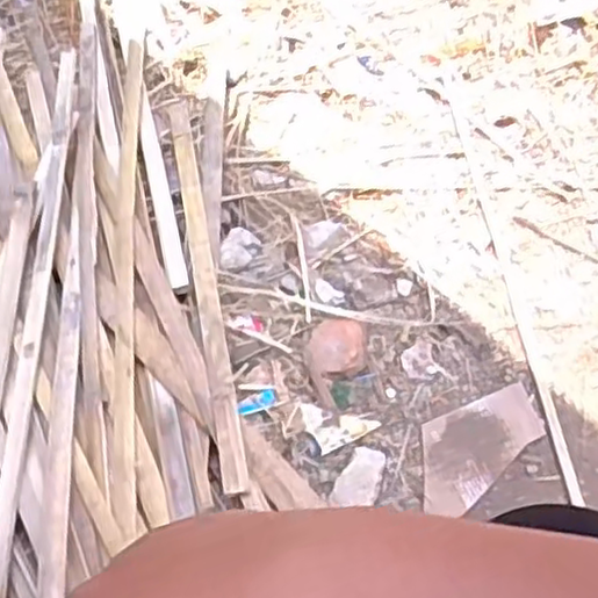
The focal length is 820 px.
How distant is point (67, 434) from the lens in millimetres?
788

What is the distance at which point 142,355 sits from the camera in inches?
33.61

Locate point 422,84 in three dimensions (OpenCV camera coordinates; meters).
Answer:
(0.170, -0.296, 1.128)

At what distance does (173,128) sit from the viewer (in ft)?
3.476

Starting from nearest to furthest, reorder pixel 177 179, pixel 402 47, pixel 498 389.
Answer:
pixel 498 389 < pixel 177 179 < pixel 402 47

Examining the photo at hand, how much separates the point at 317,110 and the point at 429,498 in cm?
52.9

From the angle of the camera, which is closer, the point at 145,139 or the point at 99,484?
the point at 99,484

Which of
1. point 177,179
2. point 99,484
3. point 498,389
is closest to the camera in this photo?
point 99,484

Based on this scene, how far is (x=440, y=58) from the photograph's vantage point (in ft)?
3.814

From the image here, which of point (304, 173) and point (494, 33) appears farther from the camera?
point (494, 33)

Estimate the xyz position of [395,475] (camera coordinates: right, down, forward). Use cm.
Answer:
(9.7, 17.8, 83.8)

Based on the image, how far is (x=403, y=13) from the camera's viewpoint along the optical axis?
1.208 m

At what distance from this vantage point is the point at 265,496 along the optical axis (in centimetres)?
76.6

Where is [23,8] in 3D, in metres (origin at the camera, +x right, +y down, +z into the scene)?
(-0.420, -0.443, 1.225)

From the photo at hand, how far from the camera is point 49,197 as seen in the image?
0.923 meters

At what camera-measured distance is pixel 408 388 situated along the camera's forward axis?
0.893 metres

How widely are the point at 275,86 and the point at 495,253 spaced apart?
381 mm

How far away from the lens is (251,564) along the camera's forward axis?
26.8cm

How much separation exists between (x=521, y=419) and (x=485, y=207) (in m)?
0.283

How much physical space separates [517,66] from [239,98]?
1.308 ft

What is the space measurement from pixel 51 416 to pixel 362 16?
746mm

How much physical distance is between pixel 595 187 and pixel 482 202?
163mm

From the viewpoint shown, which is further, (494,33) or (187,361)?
(494,33)
